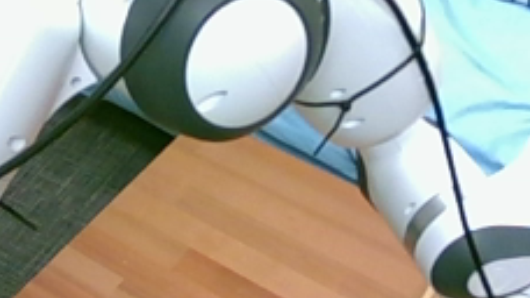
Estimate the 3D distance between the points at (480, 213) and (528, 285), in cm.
8.0
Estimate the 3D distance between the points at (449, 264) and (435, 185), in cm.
7.3
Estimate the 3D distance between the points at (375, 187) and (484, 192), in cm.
9.8
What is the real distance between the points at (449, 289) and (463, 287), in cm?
1.3
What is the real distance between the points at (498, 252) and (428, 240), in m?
0.059
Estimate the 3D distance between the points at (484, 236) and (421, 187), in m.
0.075
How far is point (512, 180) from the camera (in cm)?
78.0
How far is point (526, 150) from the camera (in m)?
0.797
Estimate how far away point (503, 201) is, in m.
0.771
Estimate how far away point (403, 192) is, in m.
0.817
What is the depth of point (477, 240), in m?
0.756
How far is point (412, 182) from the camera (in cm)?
81.4
